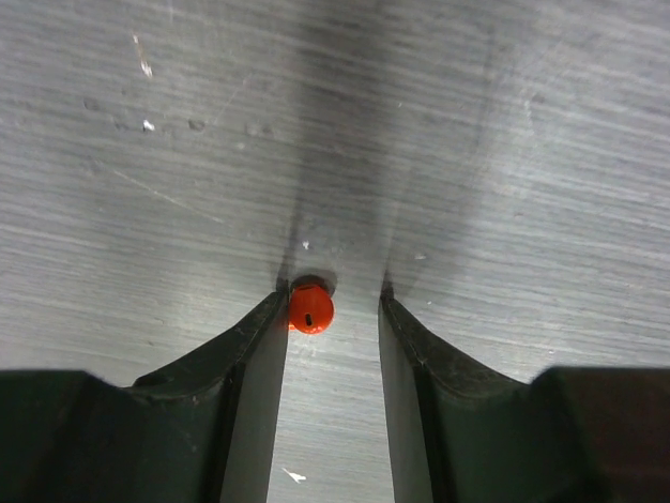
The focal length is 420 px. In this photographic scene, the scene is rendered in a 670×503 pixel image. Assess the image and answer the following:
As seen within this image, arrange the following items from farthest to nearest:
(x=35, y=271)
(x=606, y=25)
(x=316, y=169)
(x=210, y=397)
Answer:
(x=35, y=271) > (x=316, y=169) > (x=606, y=25) > (x=210, y=397)

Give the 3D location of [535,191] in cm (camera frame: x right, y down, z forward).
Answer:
(5.6, -1.7, 11.6)

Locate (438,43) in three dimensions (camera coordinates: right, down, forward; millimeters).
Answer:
(23, -46, 92)

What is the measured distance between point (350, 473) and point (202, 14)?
0.248 metres

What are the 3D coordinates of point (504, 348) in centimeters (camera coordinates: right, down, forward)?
(6.6, 3.8, 16.2)

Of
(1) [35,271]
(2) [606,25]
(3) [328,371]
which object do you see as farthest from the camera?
(3) [328,371]

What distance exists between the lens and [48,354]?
184 millimetres

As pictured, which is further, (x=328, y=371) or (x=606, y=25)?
(x=328, y=371)

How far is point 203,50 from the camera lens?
0.316 feet

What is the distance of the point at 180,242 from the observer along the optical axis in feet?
0.444

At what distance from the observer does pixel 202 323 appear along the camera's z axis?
0.534 ft

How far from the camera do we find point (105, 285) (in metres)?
0.151

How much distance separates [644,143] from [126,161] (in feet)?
0.450

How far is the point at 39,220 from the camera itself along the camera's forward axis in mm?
133

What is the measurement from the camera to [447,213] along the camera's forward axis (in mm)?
122

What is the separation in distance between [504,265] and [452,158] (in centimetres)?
4.4

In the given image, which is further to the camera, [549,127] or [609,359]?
[609,359]

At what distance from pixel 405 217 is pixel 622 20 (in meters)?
0.067

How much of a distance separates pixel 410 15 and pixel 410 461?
0.093 m

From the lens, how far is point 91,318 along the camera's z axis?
0.540 feet

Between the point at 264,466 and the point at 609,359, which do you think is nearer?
the point at 264,466

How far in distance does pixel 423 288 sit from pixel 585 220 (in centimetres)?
5.3

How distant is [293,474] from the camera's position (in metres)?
0.257
